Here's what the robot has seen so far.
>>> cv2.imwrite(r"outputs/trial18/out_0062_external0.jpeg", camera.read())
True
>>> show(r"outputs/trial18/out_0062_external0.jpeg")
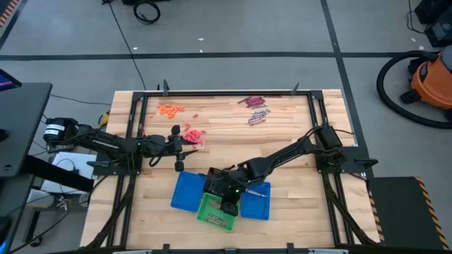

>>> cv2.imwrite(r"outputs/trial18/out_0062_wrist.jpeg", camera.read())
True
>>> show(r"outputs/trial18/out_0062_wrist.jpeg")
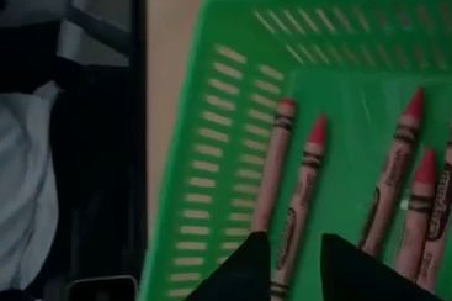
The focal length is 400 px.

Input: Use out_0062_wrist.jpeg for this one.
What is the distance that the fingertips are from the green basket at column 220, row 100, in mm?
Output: about 87mm
